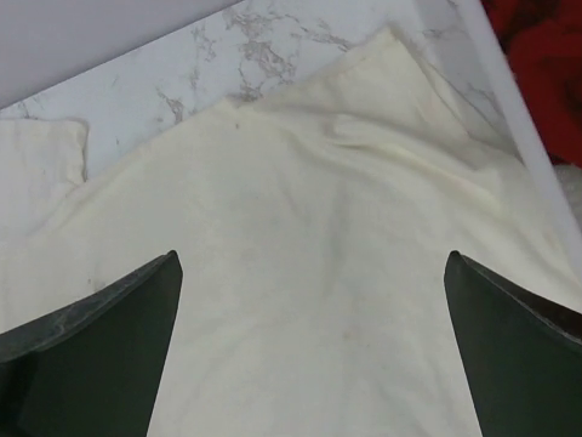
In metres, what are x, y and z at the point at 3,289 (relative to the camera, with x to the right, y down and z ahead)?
(-0.295, 0.073, 0.502)

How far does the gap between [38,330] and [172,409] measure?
378mm

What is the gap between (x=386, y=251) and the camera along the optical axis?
1.313ft

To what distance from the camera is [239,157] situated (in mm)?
450

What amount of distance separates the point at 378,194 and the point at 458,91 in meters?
0.114

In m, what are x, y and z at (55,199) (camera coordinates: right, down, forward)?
(-0.243, -0.020, 0.501)

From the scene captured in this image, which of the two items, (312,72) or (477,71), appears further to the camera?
(312,72)

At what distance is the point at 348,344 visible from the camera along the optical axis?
0.399 meters

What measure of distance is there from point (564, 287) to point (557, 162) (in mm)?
98

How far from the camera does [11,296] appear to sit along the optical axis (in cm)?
49.8

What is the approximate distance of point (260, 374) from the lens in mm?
416

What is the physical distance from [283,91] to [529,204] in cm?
24.0

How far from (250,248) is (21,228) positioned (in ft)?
0.838

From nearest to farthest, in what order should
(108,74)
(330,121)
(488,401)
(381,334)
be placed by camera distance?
(488,401) < (381,334) < (330,121) < (108,74)

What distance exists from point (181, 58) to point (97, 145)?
0.124 metres

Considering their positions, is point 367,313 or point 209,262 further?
point 209,262

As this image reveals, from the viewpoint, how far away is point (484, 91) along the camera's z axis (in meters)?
0.394

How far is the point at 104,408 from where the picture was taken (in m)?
0.101

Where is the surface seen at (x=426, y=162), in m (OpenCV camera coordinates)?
(0.116, -0.048, 0.400)

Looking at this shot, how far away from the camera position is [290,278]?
1.378 ft

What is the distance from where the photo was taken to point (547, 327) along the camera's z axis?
0.283ft

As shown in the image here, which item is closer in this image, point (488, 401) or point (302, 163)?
point (488, 401)

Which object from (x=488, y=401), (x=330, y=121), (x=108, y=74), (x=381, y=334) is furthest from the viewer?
(x=108, y=74)
